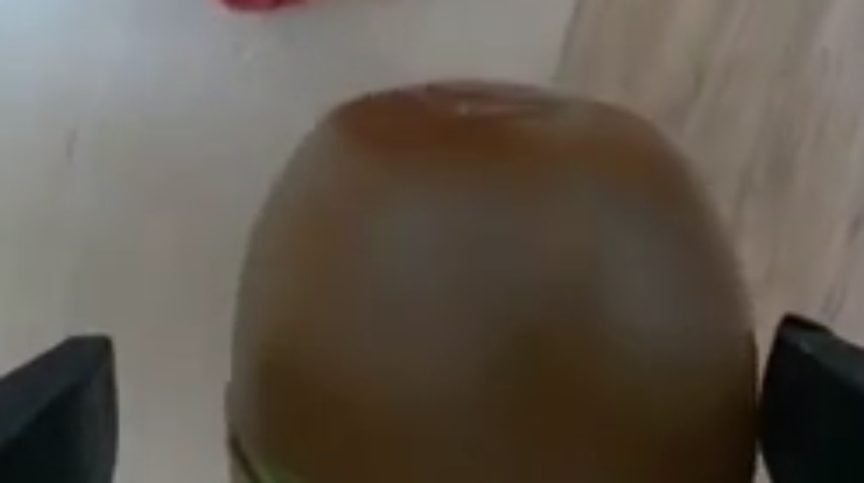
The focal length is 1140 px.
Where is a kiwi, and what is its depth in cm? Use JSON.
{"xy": [487, 421], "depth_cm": 9.5}
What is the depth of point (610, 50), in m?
0.13
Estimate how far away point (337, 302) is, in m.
0.10
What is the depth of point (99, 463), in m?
0.10
